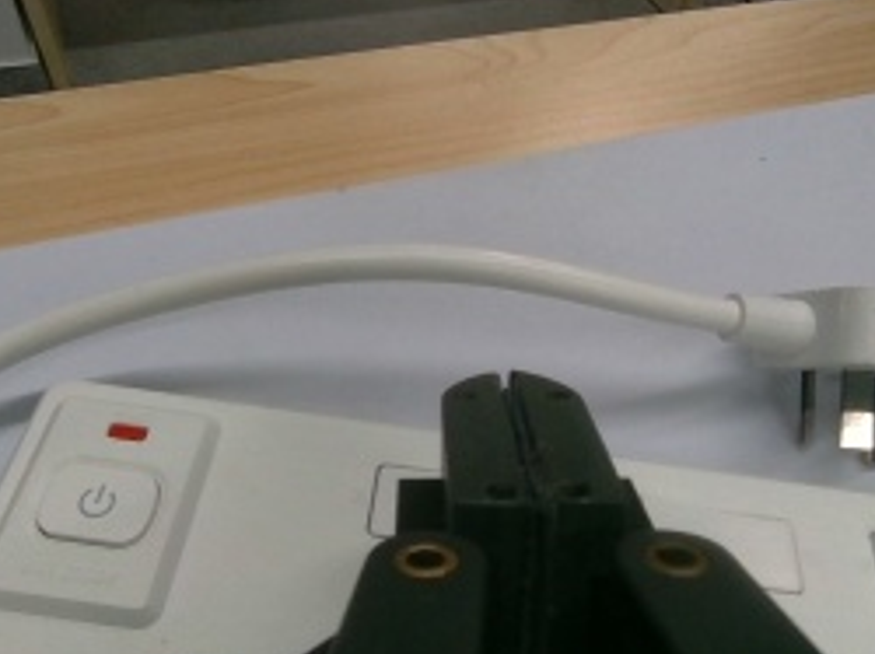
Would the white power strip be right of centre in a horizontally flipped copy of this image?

yes

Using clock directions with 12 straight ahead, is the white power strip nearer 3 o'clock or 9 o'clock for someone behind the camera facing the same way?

9 o'clock

